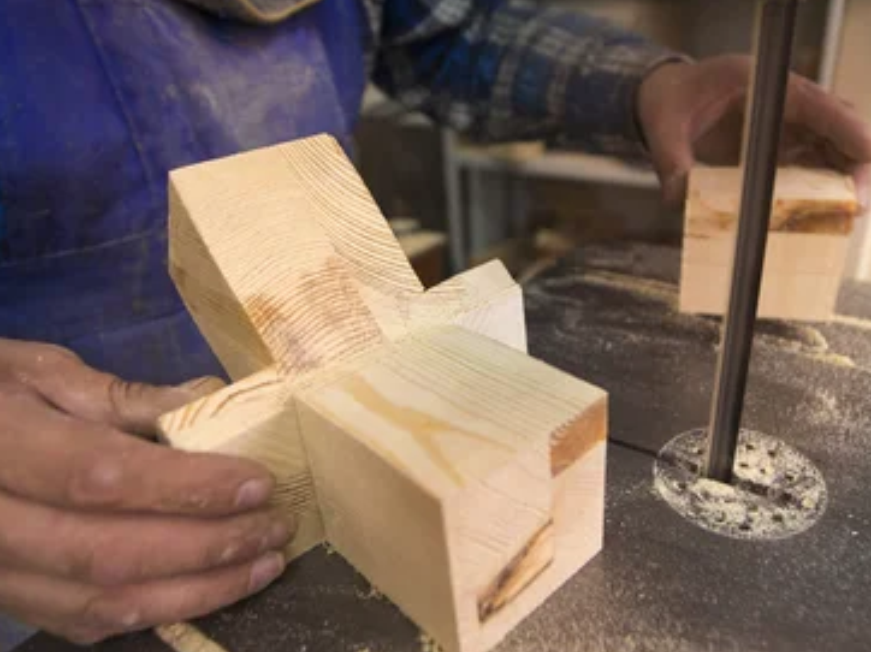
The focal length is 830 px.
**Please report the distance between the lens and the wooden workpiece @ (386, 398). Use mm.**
350 mm.

